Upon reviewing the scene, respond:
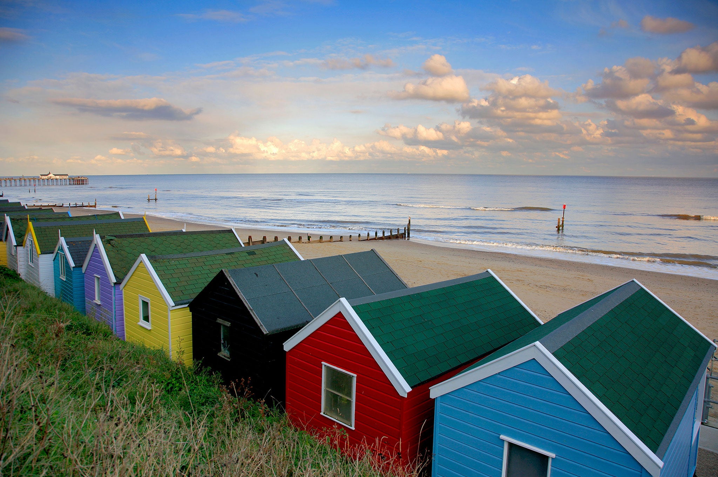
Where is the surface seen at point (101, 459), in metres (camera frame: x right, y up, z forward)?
(-3.12, -2.67, 5.23)

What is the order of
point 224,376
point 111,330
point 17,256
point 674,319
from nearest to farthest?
point 674,319 → point 224,376 → point 111,330 → point 17,256

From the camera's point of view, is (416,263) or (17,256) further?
(416,263)

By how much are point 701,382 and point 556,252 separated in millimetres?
39115

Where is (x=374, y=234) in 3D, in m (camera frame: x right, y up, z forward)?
(2.16, 0.56, 59.75)

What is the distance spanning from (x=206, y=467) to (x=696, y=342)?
1052 cm

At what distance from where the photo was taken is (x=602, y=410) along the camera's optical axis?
6.20 meters

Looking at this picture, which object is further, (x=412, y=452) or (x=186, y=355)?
(x=186, y=355)

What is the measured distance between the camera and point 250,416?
1025 cm

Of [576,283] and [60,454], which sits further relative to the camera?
[576,283]

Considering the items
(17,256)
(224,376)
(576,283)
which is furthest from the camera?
(576,283)

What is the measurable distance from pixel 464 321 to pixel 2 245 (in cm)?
3036

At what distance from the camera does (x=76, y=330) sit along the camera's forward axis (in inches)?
583

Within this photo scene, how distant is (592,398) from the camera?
6.27 metres

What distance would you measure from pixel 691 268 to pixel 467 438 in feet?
136

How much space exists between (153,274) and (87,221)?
12513mm

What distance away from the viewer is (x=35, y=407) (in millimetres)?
5309

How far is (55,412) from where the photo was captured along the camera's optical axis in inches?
259

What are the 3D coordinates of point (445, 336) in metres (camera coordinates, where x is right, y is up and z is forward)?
(1.93, -2.17, 9.63)

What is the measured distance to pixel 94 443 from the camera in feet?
15.9

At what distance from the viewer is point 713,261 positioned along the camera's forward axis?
4141cm

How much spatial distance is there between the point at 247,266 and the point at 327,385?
733 centimetres

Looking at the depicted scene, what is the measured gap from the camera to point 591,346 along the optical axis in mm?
7523
